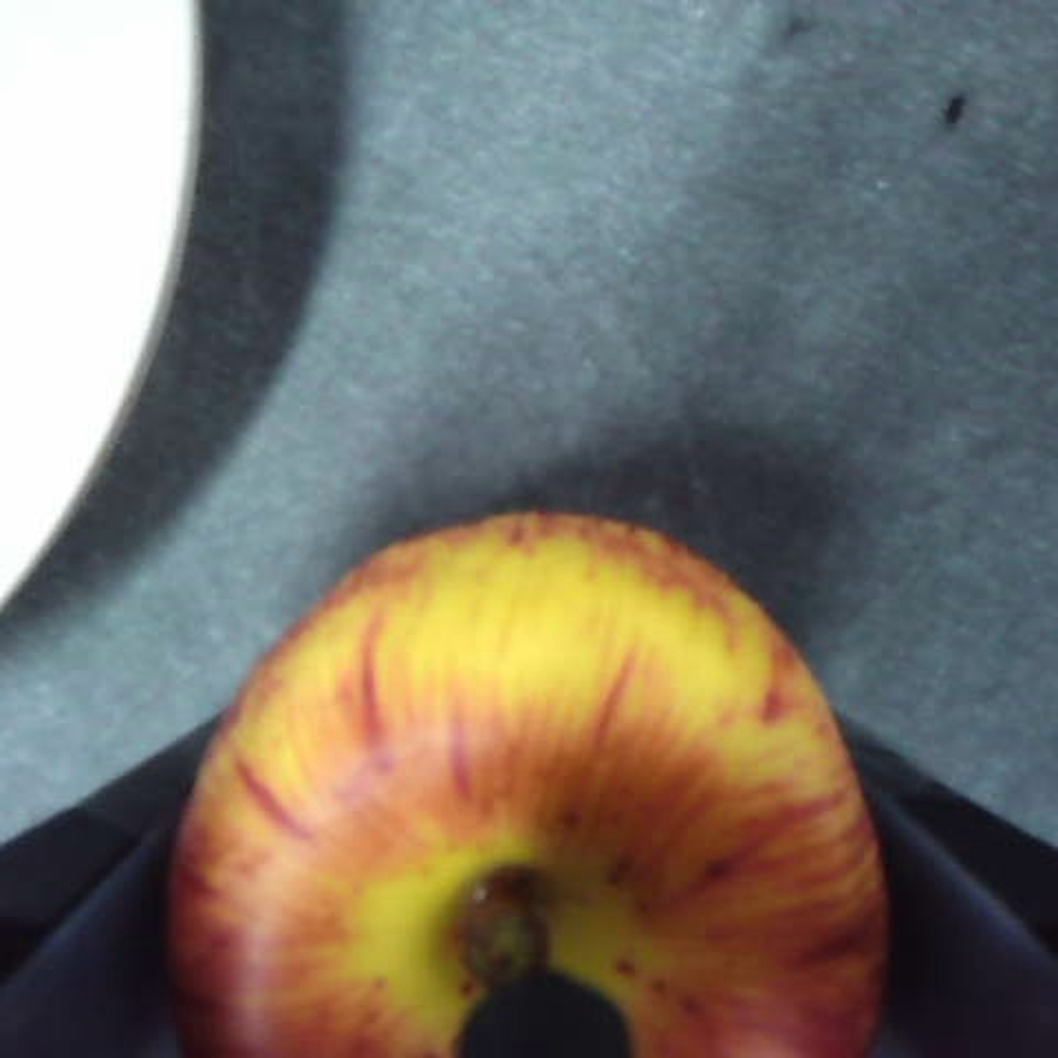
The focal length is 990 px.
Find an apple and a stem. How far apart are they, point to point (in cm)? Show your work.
Apple: pixel (534, 748), depth: about 7.9 cm
Stem: pixel (503, 942), depth: about 7.4 cm
Offset in the image plane: about 1.4 cm
Depth offset = 7.9 - 7.4 = 0.5 cm
Total distance = sqrt(offset in the image plane^2 + depth offset^2) = sqrt(1.4^2 + 0.5^2) = 1.5 cm
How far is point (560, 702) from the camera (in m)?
0.080
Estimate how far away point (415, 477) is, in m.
0.143
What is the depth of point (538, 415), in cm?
14.1
